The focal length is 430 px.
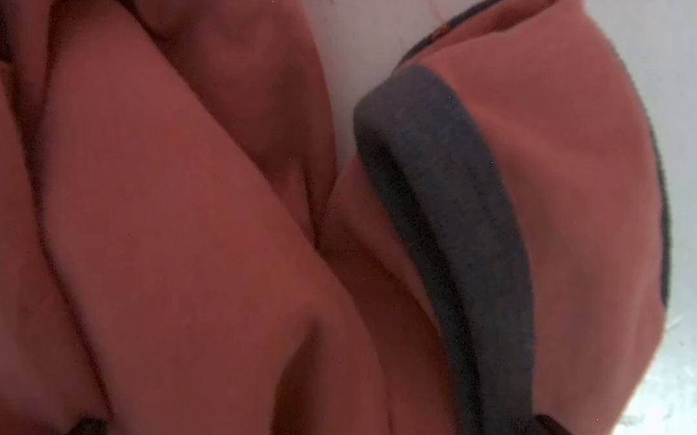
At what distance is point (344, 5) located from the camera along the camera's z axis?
12.0cm

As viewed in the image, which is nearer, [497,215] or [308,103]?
[497,215]

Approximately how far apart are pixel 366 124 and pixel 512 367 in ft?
0.169

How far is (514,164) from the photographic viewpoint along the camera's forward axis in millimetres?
84

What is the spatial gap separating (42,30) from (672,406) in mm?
178

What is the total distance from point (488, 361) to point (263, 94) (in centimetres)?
7.5

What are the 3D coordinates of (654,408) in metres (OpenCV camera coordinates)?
(0.084, 0.049, 0.130)

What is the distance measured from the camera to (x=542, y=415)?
0.094m

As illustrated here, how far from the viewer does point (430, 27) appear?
11.7 centimetres

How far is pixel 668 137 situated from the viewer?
0.114 metres

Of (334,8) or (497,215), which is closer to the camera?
(497,215)

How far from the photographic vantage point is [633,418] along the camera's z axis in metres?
0.132

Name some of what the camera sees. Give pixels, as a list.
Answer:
- cloth (193,220)

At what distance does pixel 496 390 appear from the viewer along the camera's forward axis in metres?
0.085

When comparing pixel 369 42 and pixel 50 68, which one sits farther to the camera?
pixel 369 42

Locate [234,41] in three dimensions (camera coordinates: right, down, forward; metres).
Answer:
(-0.028, -0.040, 0.101)

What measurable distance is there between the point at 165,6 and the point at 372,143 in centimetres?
5.9

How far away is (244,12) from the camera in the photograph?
3.89 inches
